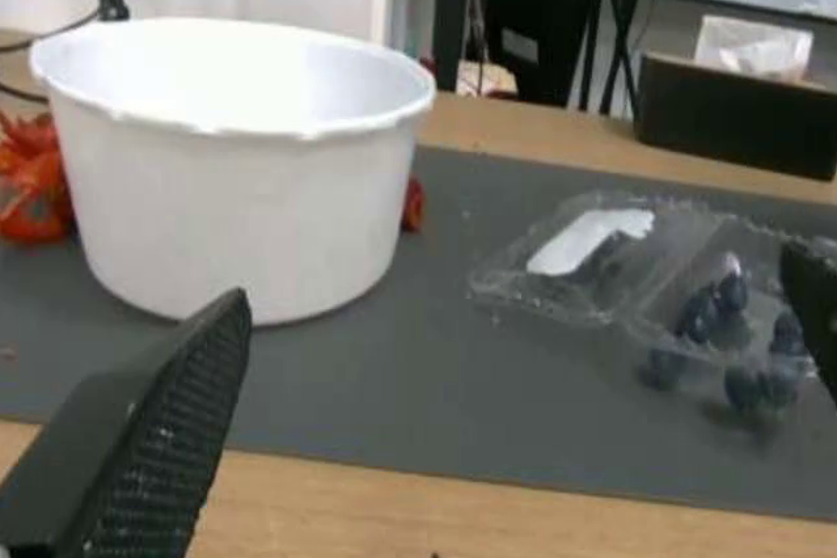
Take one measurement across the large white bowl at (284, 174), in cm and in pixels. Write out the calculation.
Actual size: about 17.7 cm
Edges: (64, 160), (407, 182)
Size in pixels = sqrt((407 - 64)^2 + (182 - 160)^2) = 344 px
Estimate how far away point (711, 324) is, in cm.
37.2
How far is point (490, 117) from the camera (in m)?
0.775
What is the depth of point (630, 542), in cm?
25.4
